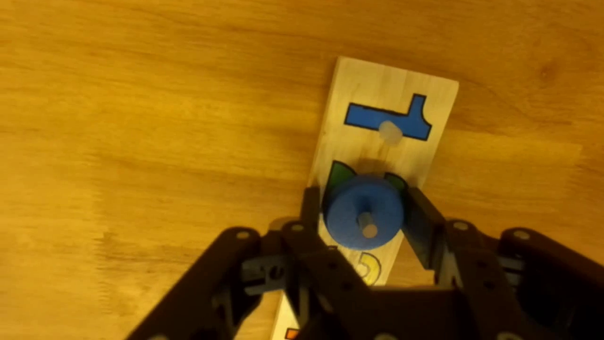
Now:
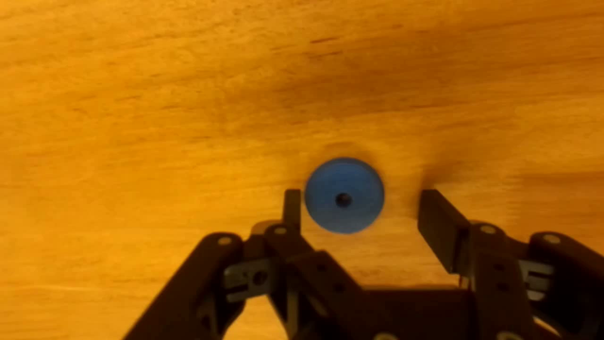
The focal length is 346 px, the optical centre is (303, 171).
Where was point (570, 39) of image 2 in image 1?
[125, 29]
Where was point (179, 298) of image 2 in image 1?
on the gripper
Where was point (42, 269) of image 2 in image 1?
out of view
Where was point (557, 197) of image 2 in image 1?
[135, 181]
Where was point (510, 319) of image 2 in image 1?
on the gripper
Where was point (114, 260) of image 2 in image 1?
out of view
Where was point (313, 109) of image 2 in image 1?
out of view
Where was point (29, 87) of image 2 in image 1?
out of view
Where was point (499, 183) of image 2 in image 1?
[78, 158]
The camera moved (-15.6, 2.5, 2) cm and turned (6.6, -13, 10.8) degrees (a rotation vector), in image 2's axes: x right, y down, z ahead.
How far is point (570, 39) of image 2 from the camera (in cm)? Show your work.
Same point in image 1: (125, 29)
Lens distortion: small
Without the rotation = (125, 29) rotated by (-6.6, 13, -10.8) degrees = (202, 108)
Shift in x = 202 - 570 = -368 px
Pixels from centre = 202 - 303 = -101 px
Depth = (focal length * move right - pixels from centre * move ahead) / shift = (346 * (-15.6) - (-101) * 2) / (-368) = (-5397.6 - (-202)) / (-368) = -5195.6 / (-368) = 14.1 cm
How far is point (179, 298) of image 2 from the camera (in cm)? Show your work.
Same point in image 1: it moves with the camera, so can't triangulate
Depth: about 8.8 cm
